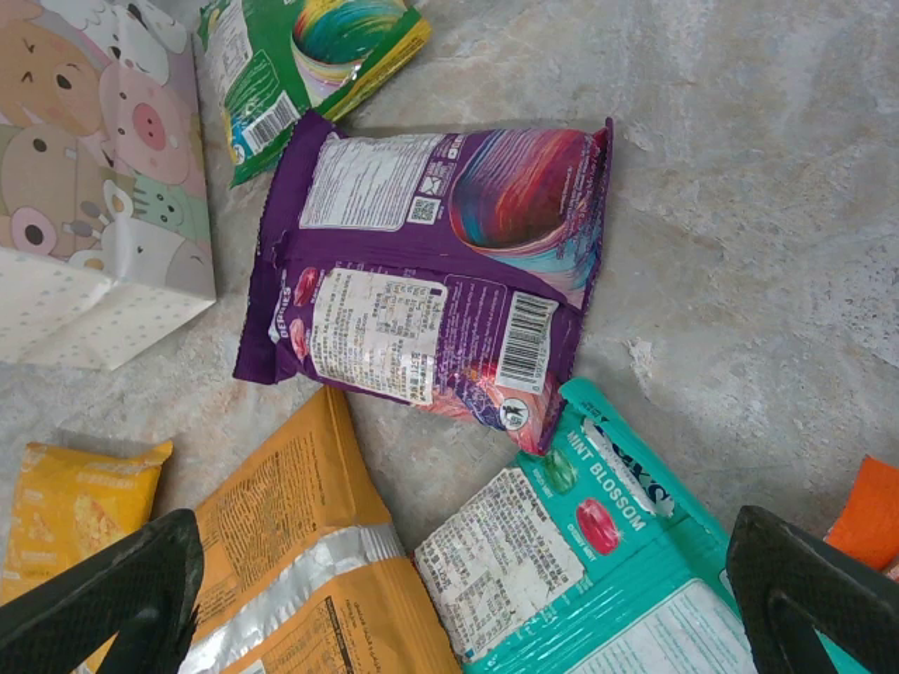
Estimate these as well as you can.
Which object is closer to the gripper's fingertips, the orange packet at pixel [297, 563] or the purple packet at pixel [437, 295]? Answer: the purple packet
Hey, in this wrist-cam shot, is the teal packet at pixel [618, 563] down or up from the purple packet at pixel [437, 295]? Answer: down
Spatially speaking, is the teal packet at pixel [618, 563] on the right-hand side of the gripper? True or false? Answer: true
